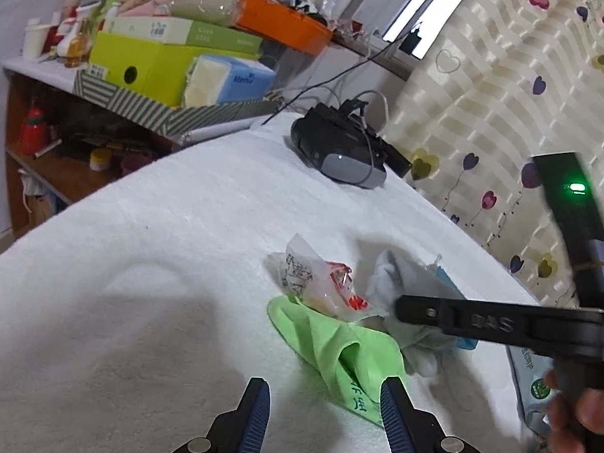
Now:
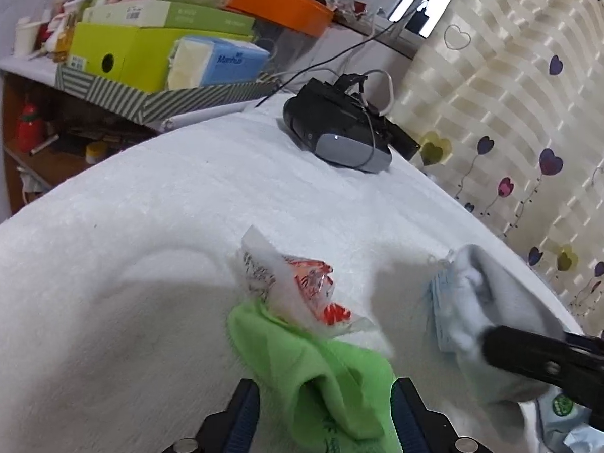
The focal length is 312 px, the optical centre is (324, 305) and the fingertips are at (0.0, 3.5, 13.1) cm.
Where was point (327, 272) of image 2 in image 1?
[348, 272]
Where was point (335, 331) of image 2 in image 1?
[359, 315]
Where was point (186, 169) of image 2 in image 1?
[216, 183]
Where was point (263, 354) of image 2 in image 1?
[306, 334]
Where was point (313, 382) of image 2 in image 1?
[345, 352]
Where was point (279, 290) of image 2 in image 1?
[314, 284]
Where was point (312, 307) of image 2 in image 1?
[342, 296]
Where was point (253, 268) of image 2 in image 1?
[293, 267]
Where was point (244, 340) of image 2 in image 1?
[286, 324]
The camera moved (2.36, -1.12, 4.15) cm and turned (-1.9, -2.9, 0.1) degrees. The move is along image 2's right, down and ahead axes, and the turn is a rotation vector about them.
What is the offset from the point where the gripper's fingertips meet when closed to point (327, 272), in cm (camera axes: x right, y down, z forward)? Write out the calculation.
In image 1: (348, 272)
Lens distortion: small
Corrected for the turn = (348, 272) rotated by (1.9, 2.9, -0.1) degrees = (364, 261)
Disparity in x = 364 - 327 = 37 px
Pixels from centre = 364 - 324 = 40 px
Depth = (focal length * move right - pixels from centre * move ahead) / disparity = (312 * 2.36 - 40 * 4.15) / 37 = (736.32 - 166) / 37 = 570.32 / 37 = 15.4 cm
Right of the camera = (x - centre x) * depth / focal length = (327 - 324) * 15.4 / 312 = 0.1 cm
Down from the camera = (y - centre y) * depth / focal length = (272 - 305) * 15.4 / 312 = -1.6 cm
From the fingertips = (right, down, depth) - fingertips = (0.1, -1.6, 15.4) - (0.0, 3.5, 13.1) = (0.1, -5.1, 2.3) cm
Between the fingers? no
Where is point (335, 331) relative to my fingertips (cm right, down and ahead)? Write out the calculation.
In image 1: (359, 315)
Lens distortion: small
Corrected for the turn = (359, 315) rotated by (1.9, 2.9, -0.1) degrees = (375, 305)
Disparity in x = 375 - 335 = 40 px
Pixels from centre = 375 - 324 = 51 px
Depth = (focal length * move right - pixels from centre * move ahead) / disparity = (312 * 2.36 - 51 * 4.15) / 40 = (736.32 - 211.65) / 40 = 524.67 / 40 = 13.1 cm
Right of the camera = (x - centre x) * depth / focal length = (335 - 324) * 13.1 / 312 = 0.5 cm
Down from the camera = (y - centre y) * depth / focal length = (331 - 305) * 13.1 / 312 = 1.1 cm
From the fingertips = (right, down, depth) - fingertips = (0.5, 1.1, 13.1) - (0.0, 3.5, 13.1) = (0.5, -2.4, 0.0) cm
Between the fingers? no
